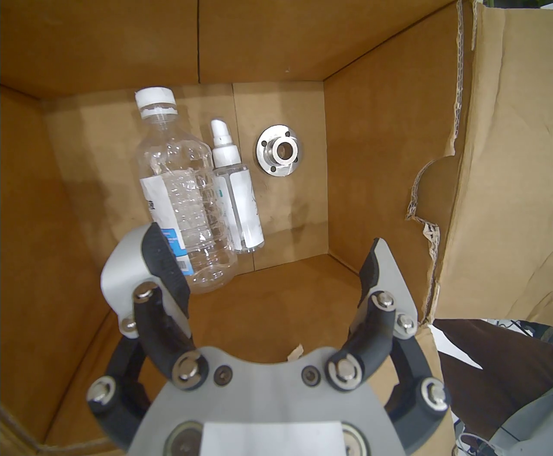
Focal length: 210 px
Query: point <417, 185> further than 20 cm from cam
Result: No
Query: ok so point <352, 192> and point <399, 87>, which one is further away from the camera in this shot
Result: Point <352, 192> is farther.
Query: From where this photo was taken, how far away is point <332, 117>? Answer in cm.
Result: That's 22.4 cm.
